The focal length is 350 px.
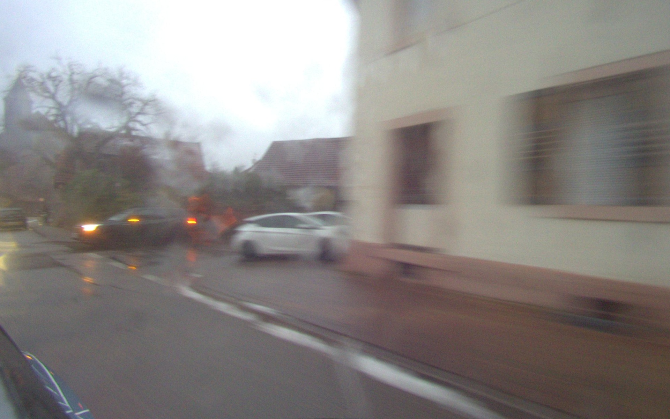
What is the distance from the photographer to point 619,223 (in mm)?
4112

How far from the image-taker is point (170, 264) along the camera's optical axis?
33.5ft

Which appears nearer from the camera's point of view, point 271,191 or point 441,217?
point 441,217

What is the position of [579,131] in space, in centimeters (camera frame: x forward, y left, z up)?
(457, -327, 99)

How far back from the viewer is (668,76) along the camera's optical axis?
12.3 feet

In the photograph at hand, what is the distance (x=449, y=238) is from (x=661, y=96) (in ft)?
10.1

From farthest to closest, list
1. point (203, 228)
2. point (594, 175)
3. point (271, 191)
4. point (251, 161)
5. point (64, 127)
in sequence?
point (251, 161) → point (64, 127) → point (271, 191) → point (203, 228) → point (594, 175)

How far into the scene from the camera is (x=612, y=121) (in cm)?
432

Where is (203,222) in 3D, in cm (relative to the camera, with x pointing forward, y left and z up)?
(1923, 699, -77)

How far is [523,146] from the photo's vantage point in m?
4.90

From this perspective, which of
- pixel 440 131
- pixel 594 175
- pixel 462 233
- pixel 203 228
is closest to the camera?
pixel 594 175

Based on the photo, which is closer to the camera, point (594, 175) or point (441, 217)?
point (594, 175)

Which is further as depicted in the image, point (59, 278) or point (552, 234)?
point (59, 278)

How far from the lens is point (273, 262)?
10.6m

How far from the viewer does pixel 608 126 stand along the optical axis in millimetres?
4360

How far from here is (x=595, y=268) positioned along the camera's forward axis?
4.27 meters

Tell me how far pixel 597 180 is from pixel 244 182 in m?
19.1

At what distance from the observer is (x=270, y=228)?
1081 centimetres

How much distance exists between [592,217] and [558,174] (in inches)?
25.3

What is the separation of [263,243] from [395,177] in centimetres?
533

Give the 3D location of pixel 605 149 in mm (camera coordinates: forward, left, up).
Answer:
(4384, -3478, 721)

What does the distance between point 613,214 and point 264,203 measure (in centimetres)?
1938

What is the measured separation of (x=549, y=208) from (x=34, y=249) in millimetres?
17633
